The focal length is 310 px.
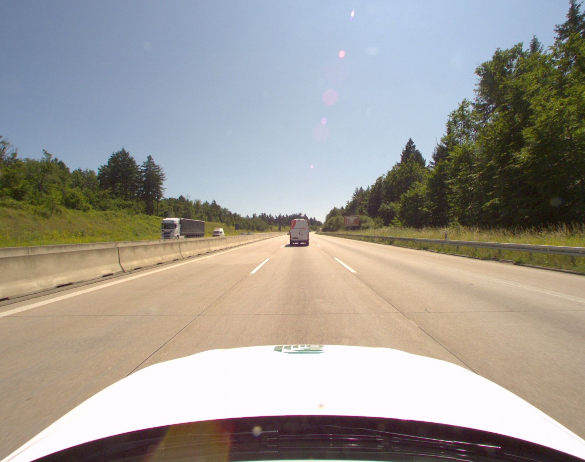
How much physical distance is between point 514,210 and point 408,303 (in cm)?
2684

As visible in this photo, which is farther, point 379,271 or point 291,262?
point 291,262

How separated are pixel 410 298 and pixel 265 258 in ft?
37.5

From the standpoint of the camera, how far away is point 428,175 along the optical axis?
201 ft

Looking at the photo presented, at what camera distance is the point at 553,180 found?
20.4 m

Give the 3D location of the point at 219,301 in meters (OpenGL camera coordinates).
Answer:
(-1.57, -1.49, -6.65)

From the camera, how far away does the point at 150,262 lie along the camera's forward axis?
14.2m

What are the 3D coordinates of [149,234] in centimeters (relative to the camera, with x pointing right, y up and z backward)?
(-2989, -76, -6500)

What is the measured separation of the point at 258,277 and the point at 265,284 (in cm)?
112

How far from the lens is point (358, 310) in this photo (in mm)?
5687

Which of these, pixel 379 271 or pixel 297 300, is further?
pixel 379 271

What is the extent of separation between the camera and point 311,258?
16608 mm

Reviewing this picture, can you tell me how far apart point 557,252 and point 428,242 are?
1224cm

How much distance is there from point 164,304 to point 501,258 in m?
14.7

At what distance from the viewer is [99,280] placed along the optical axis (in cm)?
984

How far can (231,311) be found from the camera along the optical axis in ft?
19.2

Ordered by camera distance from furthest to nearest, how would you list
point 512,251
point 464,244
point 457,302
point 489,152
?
point 489,152, point 464,244, point 512,251, point 457,302

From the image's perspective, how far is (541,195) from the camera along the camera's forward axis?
76.4ft

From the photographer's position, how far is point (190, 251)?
64.9 ft

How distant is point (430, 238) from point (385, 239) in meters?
10.3

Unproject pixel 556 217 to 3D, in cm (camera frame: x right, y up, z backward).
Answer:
(1829, 89, -2129)

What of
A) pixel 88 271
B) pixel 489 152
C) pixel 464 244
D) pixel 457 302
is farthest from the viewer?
pixel 489 152
